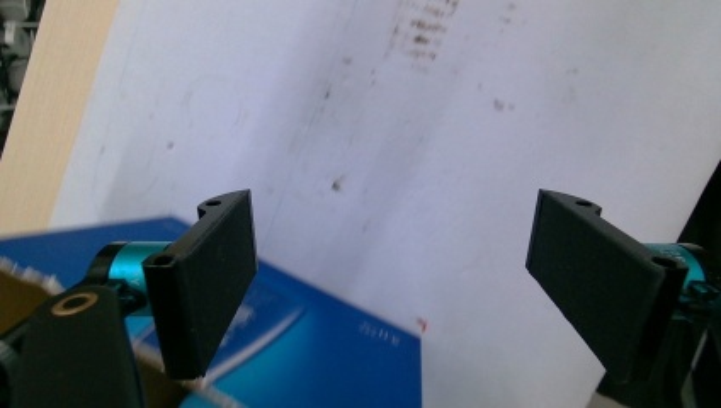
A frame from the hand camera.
The camera depth at the surface at <516, 186> is 29.1 cm.
Seen from the camera, the surface at <264, 281> lies at a depth of 28.4 cm.
Relative to the surface at <633, 313>, the surface at <436, 277> is further back by 23.5 cm.
